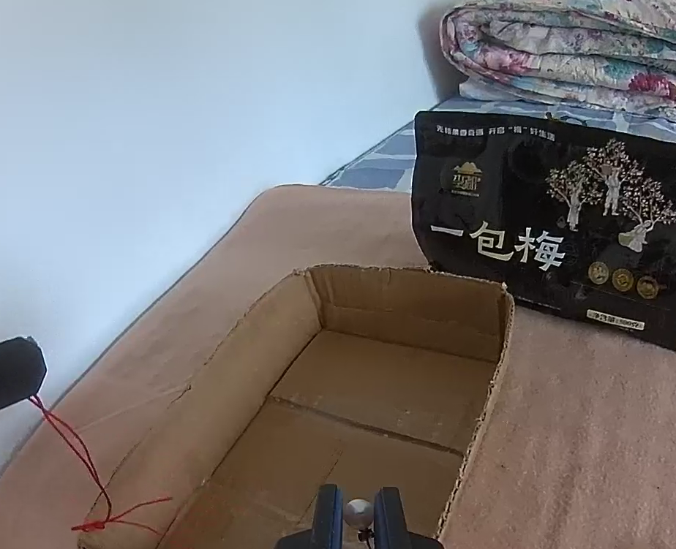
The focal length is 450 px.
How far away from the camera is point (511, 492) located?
0.217 metres

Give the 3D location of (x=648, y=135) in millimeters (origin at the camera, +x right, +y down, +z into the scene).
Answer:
(586, -310, 699)

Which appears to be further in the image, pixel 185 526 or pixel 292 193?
pixel 292 193

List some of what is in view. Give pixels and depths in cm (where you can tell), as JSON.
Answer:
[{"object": "box", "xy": [492, 376]}, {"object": "red cord", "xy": [85, 457]}, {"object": "black snack bag", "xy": [562, 229], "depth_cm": 30.6}, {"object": "folded quilt", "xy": [595, 47], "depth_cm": 79.9}]

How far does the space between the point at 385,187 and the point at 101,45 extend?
42.8 centimetres

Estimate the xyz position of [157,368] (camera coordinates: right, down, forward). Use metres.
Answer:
(-0.170, 0.082, 0.394)

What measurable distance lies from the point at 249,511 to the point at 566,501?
18.9cm

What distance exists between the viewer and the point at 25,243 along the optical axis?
37.1cm

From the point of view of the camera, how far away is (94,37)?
391mm

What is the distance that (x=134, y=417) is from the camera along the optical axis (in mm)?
344

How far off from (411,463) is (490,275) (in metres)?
0.172

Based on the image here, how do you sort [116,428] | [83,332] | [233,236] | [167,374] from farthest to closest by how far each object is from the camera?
[233,236], [83,332], [167,374], [116,428]

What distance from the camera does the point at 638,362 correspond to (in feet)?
0.887

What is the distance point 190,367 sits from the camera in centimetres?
38.2

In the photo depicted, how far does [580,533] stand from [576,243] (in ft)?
0.668

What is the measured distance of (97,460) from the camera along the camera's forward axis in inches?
12.27

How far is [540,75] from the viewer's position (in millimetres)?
896

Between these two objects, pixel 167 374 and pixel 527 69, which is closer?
pixel 167 374
